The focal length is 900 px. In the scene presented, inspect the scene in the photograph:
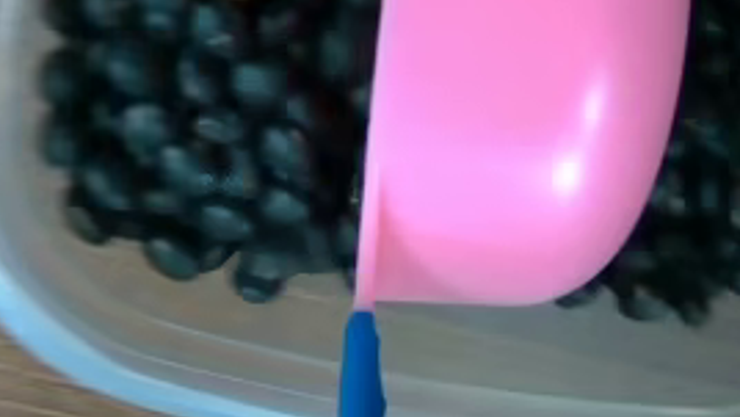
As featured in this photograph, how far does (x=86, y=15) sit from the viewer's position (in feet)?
0.454

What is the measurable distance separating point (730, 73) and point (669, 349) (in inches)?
3.24

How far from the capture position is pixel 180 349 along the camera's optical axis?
0.665ft

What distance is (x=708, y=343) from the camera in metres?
0.221

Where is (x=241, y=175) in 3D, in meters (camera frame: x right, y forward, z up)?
(-0.020, 0.137, 0.005)

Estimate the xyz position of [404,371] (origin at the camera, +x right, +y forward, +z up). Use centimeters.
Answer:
(0.8, 21.2, -3.8)

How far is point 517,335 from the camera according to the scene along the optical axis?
8.38 inches

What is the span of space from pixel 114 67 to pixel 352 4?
0.037m

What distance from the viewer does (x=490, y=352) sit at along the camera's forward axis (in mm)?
213

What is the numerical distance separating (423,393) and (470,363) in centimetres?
1.3

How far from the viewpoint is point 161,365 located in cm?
20.3

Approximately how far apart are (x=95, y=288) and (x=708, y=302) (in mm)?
127

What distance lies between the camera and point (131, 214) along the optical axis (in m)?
0.140

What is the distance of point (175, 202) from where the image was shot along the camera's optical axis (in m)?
0.140

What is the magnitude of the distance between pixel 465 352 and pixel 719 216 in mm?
69

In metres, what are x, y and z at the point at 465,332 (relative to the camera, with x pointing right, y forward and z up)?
(0.022, 0.211, -0.029)

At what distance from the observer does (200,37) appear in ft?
0.437

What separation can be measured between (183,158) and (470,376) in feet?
0.348
